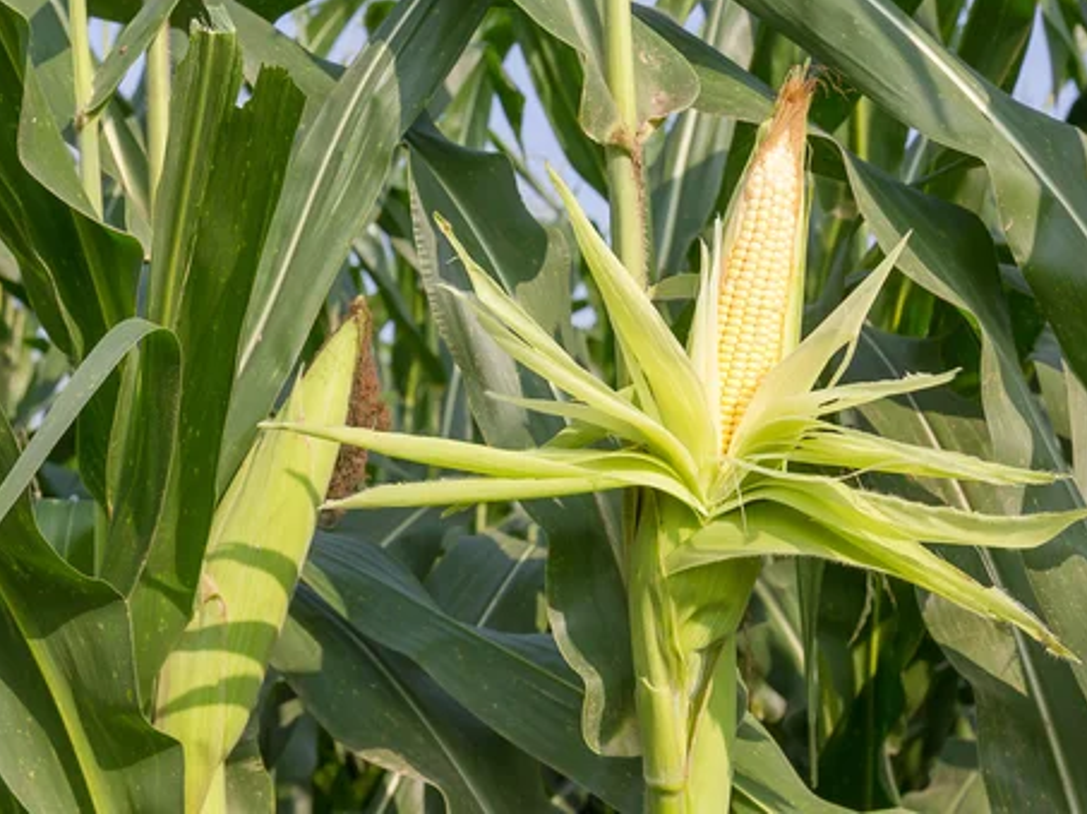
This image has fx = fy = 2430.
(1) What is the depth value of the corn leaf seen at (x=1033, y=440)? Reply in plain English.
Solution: Its depth is about 120.8 cm.
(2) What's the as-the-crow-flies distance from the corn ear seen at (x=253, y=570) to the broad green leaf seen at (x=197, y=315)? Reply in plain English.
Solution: My estimate is 13.2 cm.
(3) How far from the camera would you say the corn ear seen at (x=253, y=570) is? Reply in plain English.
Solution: It's roughly 111.1 cm from the lens.
